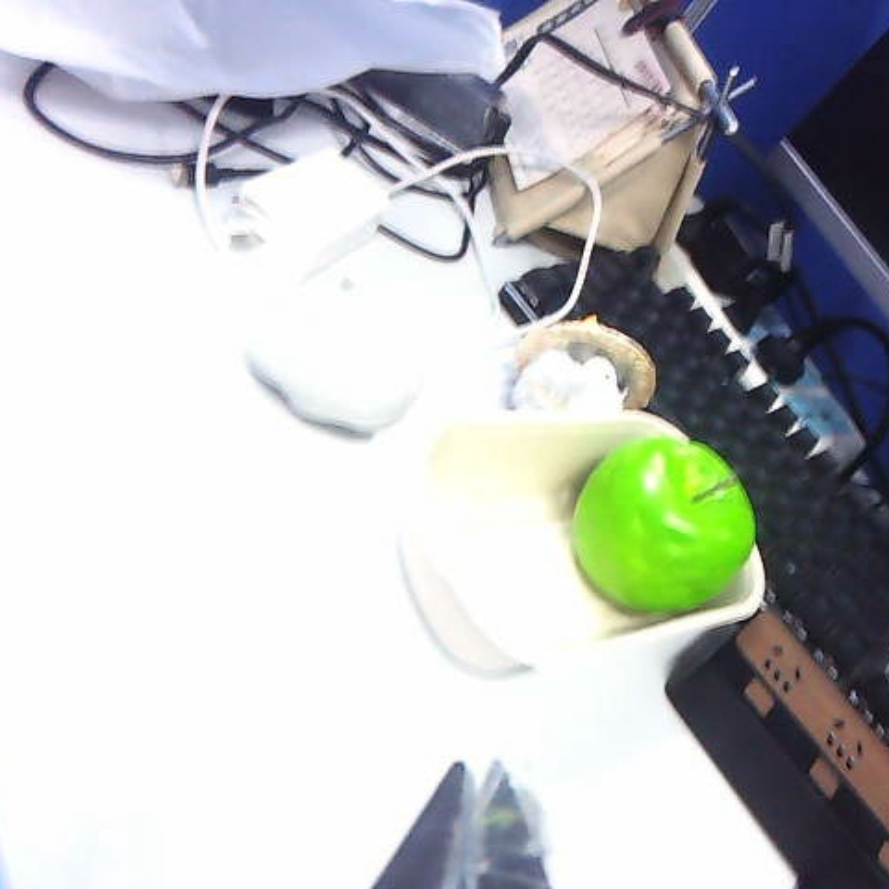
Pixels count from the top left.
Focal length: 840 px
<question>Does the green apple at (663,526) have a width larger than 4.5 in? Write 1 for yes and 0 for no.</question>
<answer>0</answer>
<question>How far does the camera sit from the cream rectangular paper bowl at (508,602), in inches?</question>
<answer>~14.5 in</answer>
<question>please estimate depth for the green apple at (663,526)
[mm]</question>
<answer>~364 mm</answer>
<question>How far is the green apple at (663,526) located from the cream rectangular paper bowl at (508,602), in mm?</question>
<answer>~75 mm</answer>
